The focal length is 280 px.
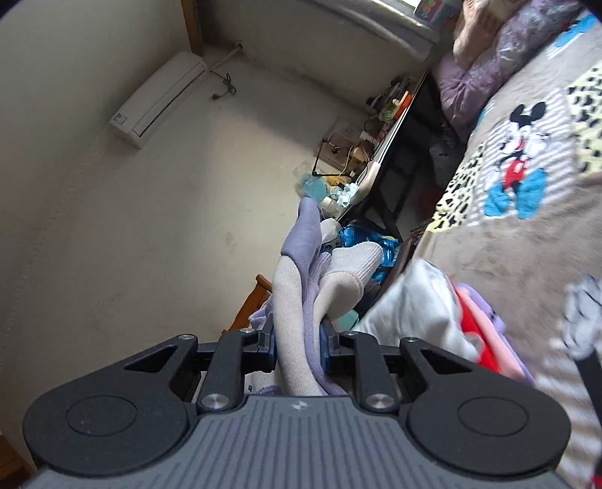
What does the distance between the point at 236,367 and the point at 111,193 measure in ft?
6.641

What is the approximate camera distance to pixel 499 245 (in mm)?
400

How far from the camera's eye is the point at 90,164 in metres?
1.590

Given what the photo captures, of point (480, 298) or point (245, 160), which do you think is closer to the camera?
point (480, 298)

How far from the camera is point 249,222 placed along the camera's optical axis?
1.636 meters

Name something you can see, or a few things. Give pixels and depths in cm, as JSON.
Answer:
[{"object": "bed cover", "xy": [489, 241], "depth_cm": 43.6}]

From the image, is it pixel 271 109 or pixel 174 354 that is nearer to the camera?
pixel 174 354

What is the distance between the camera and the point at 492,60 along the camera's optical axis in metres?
0.602

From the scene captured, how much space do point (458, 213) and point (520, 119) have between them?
1.019 feet

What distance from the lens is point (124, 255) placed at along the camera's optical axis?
1.538 metres

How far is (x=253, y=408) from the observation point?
5.6cm

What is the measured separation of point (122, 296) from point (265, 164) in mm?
1231

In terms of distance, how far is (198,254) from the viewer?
5.194 feet

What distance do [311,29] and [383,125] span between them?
2.470 feet

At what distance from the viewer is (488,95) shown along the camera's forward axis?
2.275 feet

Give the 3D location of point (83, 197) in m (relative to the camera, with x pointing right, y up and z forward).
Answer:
(-1.545, 0.409, 1.551)

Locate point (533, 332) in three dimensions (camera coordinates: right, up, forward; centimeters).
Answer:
(28.8, -9.6, 24.4)

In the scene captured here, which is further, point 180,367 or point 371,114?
point 371,114
